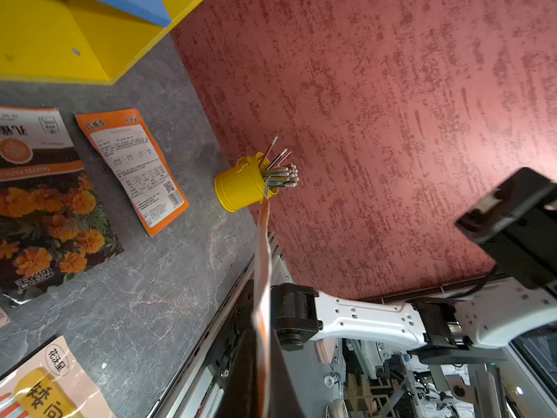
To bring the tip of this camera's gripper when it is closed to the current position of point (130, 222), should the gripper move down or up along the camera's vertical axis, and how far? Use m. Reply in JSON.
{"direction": "up", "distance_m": 0.033}

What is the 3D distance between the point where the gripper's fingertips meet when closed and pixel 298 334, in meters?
0.295

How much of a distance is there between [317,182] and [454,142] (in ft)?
1.004

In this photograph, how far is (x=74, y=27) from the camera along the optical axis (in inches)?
11.80

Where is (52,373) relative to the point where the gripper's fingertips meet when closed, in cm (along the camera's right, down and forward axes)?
(-19.1, 8.6, 9.6)

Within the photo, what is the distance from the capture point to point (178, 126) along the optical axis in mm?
467

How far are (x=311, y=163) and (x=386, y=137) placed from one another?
0.183m

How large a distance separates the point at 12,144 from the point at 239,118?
48.6 centimetres

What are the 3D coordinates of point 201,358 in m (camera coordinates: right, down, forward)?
(-0.115, 0.207, 0.339)

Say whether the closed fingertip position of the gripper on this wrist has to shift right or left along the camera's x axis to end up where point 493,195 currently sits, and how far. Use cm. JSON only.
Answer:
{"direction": "right", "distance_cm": 18.4}

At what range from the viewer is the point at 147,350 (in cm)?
27.2

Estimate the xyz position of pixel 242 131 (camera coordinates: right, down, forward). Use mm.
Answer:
(-102, -201, 647)

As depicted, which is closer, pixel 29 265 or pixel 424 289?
pixel 29 265

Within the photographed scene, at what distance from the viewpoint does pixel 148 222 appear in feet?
1.079

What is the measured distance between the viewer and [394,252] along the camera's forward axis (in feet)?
2.172

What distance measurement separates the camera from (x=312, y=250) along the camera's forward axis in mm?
714

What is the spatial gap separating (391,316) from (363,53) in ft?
1.660

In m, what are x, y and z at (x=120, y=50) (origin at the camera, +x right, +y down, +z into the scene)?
(-0.223, -0.209, 0.310)

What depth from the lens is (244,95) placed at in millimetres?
615

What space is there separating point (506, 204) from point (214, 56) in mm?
648

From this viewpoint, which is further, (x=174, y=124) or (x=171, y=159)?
(x=174, y=124)

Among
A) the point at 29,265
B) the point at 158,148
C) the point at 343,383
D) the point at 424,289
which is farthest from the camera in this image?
the point at 343,383

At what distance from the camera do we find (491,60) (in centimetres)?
49.8

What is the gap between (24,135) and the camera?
0.721ft

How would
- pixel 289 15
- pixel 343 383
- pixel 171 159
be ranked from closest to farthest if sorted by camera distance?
pixel 171 159
pixel 289 15
pixel 343 383

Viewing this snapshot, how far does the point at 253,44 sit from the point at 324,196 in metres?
0.404

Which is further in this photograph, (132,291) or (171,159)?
(171,159)
